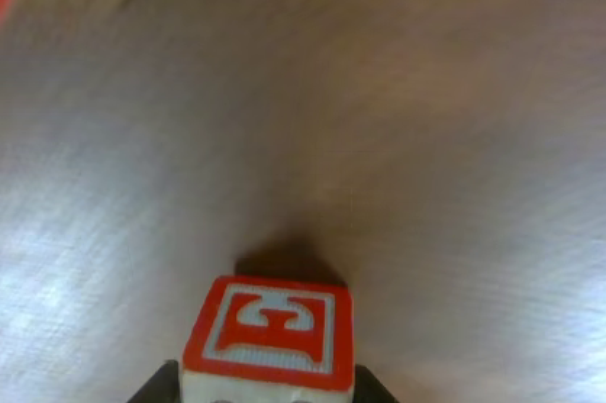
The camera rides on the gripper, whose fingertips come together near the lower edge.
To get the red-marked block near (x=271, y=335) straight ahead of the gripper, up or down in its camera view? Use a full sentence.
In my own camera frame, to point at the red-marked block near (x=271, y=335) I have to go up.
